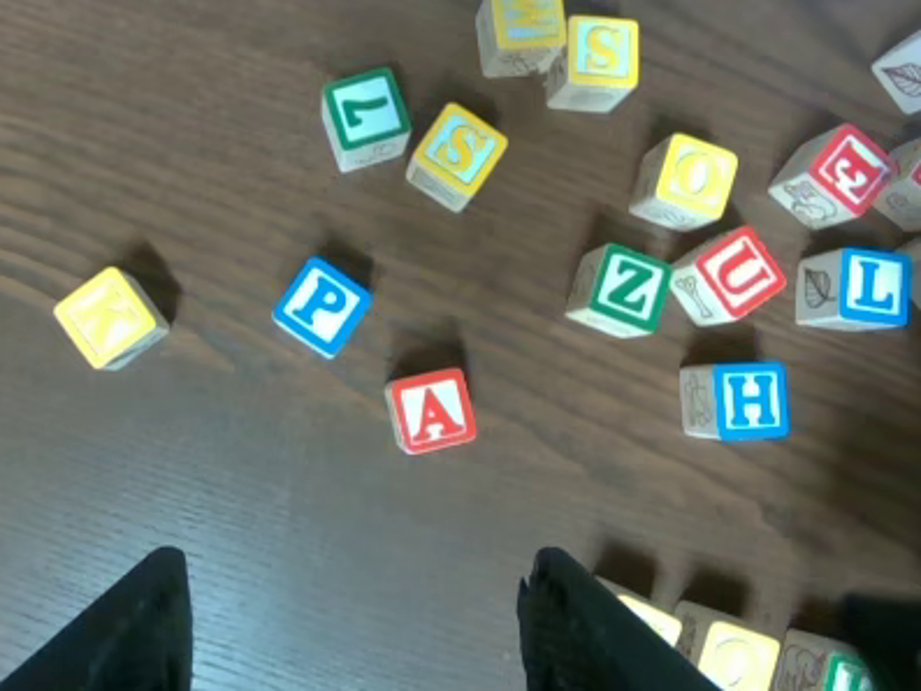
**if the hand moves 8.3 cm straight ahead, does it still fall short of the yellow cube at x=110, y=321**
Yes.

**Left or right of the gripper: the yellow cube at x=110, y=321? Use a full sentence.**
To grasp the yellow cube at x=110, y=321, the jaws have to slide left.

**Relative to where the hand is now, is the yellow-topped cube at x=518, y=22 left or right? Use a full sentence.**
Aligning the TCP with the yellow-topped cube at x=518, y=22 requires a shift to the right.

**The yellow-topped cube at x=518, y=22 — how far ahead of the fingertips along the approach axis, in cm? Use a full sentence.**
Moving straight along its axis, the tool tip reaches the level of the yellow-topped cube at x=518, y=22 after 26.8 cm.

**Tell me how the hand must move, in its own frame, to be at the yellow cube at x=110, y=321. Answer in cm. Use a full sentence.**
Measured from the fingertips in the gripper's own frame, the yellow cube at x=110, y=321 lies 9.5 cm left, 5.7 cm down and 19.7 cm forward.

